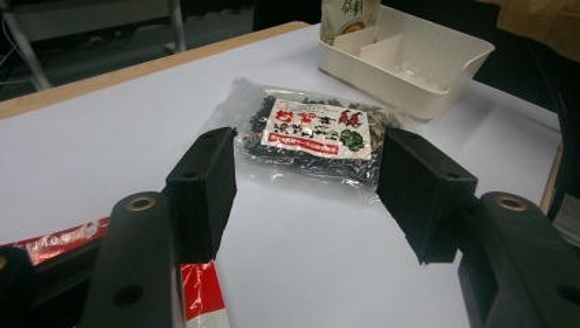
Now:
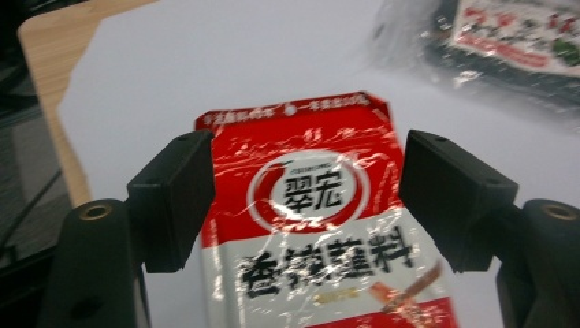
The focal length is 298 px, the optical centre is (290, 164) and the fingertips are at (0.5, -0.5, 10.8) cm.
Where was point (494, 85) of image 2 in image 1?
[301, 174]
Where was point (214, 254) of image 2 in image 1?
out of view
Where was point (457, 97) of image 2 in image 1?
[274, 188]
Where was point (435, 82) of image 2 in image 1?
[254, 177]
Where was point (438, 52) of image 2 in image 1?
[253, 151]
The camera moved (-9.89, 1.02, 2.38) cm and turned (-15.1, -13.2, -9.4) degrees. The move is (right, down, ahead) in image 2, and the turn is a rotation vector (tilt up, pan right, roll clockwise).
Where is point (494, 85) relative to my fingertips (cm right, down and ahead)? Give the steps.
Match in image 1: (301, 174)
Lens distortion: small
Corrected for the turn = (301, 174) rotated by (15.1, 13.2, 9.4) degrees = (378, 101)
Disparity in x = 378 - 494 = -116 px
Pixels from centre = 378 - 290 = 88 px
Depth = (focal length * move right - pixels from centre * move ahead) / disparity = (298 * (-9.89) - 88 * 2.38) / (-116) = (-2947.22 - 209.44) / (-116) = -3156.66 / (-116) = 27.2 cm
Right of the camera: about 18.9 cm
Down from the camera: about -7.3 cm
From the fingertips = (right, down, depth) - fingertips = (18.9, -7.3, 27.2) - (0.5, -0.5, 10.8) = (18.4, -6.8, 16.4) cm
Between the fingers? no
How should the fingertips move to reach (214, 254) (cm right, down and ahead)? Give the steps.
Match in image 1: out of view, so can't triangulate
Depth by eye: about 19.4 cm
Right of the camera = (x - centre x) * depth / focal length = (214 - 290) * 19.4 / 298 = -4.9 cm
Down from the camera = (y - centre y) * depth / focal length = (254 - 164) * 19.4 / 298 = 5.9 cm
From the fingertips = (right, down, depth) - fingertips = (-4.9, 5.9, 19.4) - (0.5, -0.5, 10.8) = (-5.4, 6.4, 8.6) cm
Between the fingers? no
